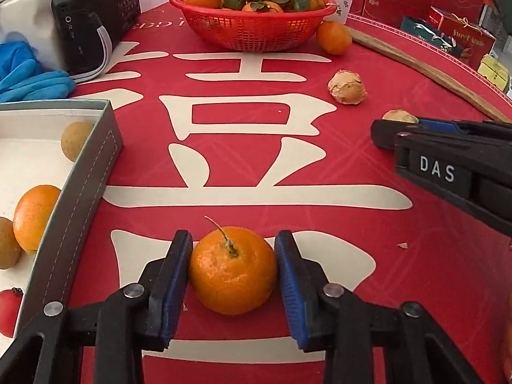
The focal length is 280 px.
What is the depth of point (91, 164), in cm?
12.8
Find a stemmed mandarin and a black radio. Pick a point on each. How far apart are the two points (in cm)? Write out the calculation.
Stemmed mandarin: at (233, 272), depth ≈ 9.2 cm
Black radio: at (96, 21), depth ≈ 18.8 cm
Offset across the image ≈ 19.9 cm
Depth offset = 18.8 - 9.2 = 9.6 cm
Straight-line distance = √(offset across the image² + depth offset²) = √(19.9² + 9.6²) = 22.1 cm
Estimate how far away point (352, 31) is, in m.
0.284
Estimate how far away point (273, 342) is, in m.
0.100
